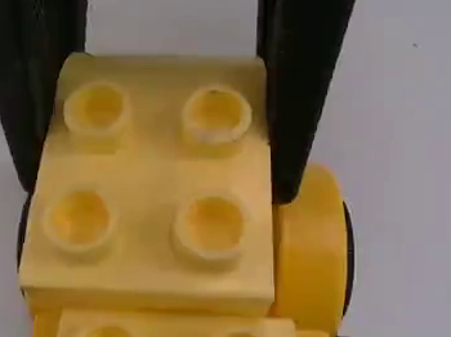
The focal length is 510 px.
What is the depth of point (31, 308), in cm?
7.0
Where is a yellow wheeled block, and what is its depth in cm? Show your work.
Location: (150, 216)
Edge pixels: (37, 182), (270, 187)
Size in pixels = sqrt((270 - 37)**2 + (187 - 182)**2) = 233 px
Real size ~ 3.2 cm
Depth = focal length * real size / size in pixels = 510 * 3.2 / 233 = 7.0 cm
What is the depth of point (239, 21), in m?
0.170
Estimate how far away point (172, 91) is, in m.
0.075
